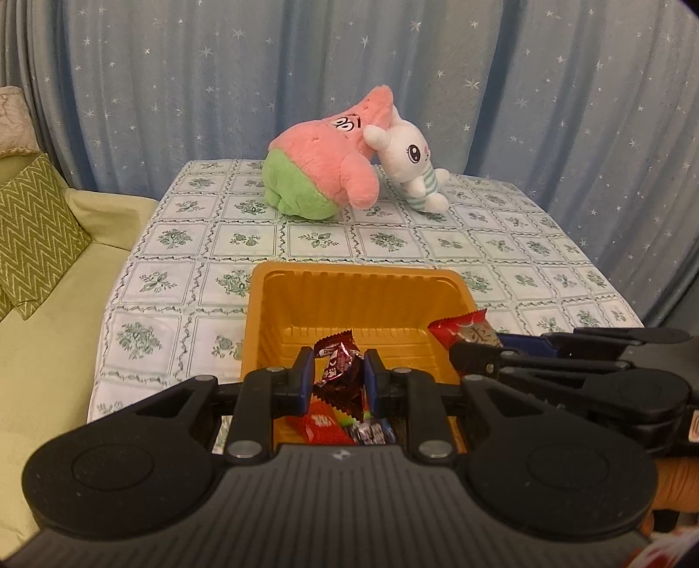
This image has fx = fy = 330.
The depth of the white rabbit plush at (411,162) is 0.45 m.
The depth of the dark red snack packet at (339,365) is 0.14 m.
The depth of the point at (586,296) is 0.43 m.
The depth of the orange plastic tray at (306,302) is 0.31 m.
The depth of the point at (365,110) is 0.45 m.
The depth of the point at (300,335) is 0.32 m.
